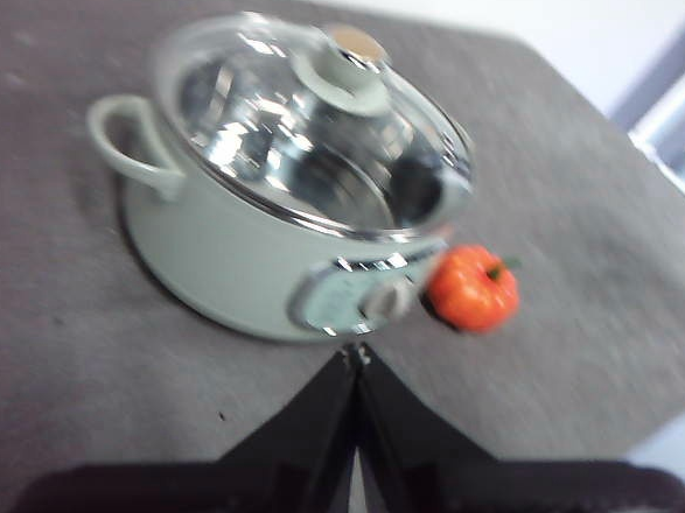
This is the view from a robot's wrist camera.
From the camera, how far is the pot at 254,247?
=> ~0.314 m.
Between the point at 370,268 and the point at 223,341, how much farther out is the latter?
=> ~0.062 m.
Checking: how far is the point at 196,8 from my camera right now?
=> ~0.679 m.
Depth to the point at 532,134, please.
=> ~0.833 m.
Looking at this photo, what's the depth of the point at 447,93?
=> ~0.808 m.
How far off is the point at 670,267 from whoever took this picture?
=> ~0.719 m.
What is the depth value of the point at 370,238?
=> ~0.314 m.
